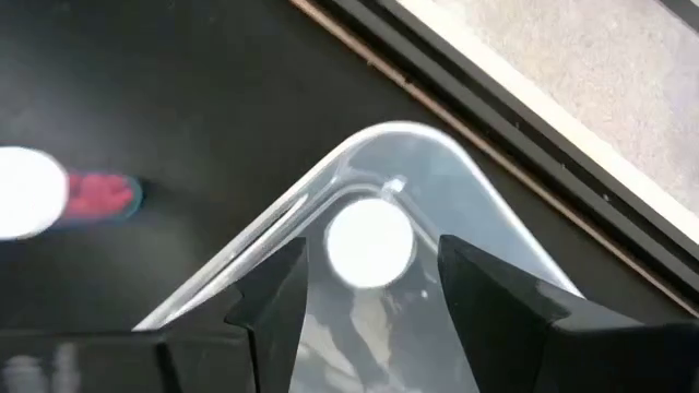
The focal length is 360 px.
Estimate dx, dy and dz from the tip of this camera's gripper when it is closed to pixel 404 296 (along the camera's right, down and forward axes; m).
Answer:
(0.017, 0.030, 0.060)

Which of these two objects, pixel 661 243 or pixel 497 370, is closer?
pixel 497 370

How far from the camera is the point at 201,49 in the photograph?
16.8cm

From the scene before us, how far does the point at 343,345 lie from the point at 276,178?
8.5 centimetres

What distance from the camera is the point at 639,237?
0.563 ft

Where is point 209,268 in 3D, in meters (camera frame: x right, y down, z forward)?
(-0.064, 0.034, 0.164)

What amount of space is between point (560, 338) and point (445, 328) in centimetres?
12.5

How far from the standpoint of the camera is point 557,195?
174 millimetres

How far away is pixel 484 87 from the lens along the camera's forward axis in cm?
16.5

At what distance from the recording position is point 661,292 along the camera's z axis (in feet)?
0.582

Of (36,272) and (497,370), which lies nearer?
(497,370)

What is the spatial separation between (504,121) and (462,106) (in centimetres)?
2.1

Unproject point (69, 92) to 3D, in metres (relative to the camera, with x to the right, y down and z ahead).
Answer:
(-0.130, -0.047, 0.164)

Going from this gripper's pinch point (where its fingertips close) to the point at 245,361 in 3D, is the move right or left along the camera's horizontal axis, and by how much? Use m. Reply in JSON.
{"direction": "left", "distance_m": 0.027}

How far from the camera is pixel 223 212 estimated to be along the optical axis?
0.547 ft

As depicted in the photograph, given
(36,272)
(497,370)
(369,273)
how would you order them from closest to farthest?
(497,370) → (369,273) → (36,272)

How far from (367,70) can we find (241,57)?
60 mm

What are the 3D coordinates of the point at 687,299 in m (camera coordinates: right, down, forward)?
(0.173, 0.054, 0.179)

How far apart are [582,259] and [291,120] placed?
159 mm

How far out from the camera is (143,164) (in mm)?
166

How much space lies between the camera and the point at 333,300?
0.167 m

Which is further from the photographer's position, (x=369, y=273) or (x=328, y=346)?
(x=328, y=346)

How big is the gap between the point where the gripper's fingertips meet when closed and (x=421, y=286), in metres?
0.071

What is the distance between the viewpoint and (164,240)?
0.165 meters

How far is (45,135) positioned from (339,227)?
155 millimetres

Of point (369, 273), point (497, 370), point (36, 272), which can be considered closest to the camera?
point (497, 370)

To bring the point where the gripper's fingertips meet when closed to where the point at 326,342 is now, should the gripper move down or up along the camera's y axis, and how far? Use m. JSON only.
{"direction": "down", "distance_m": 0.051}
